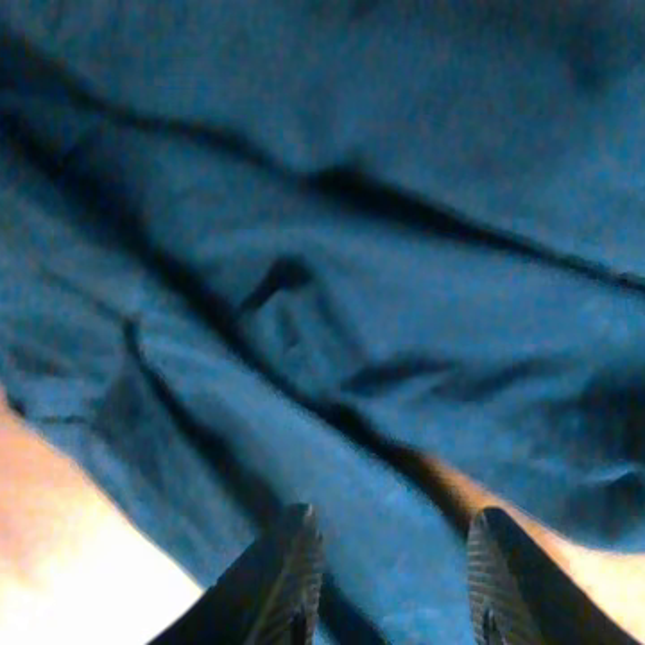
The gripper's remaining advance to be level with the navy garment seen at (511,235) is ninety-seven millimetres.
The horizontal offset in the image from the tool tip to the navy garment seen at (511,235) is thirty-five millimetres to the right.
Seen from the wrist camera, the navy garment seen at (511,235) sits off the gripper axis vertically, at twenty-two millimetres up.
